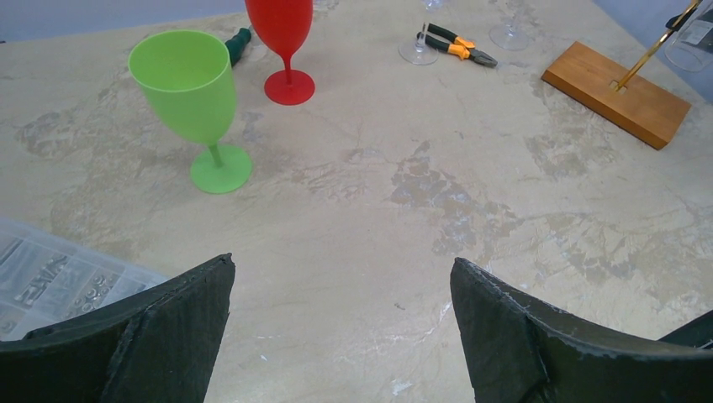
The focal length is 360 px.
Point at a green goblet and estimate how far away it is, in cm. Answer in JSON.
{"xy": [179, 59], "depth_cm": 35.0}
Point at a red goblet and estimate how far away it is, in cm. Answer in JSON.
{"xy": [281, 17], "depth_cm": 40.5}
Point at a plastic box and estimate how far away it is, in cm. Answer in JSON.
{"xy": [63, 280], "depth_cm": 32.7}
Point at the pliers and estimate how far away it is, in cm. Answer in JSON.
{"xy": [462, 48], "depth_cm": 60.5}
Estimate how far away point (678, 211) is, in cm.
49.5
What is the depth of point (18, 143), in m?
0.445
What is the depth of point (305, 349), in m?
0.359
